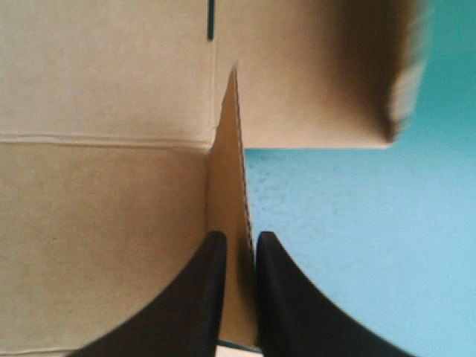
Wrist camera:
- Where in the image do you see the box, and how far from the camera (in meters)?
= <104, 207>, 0.22 meters
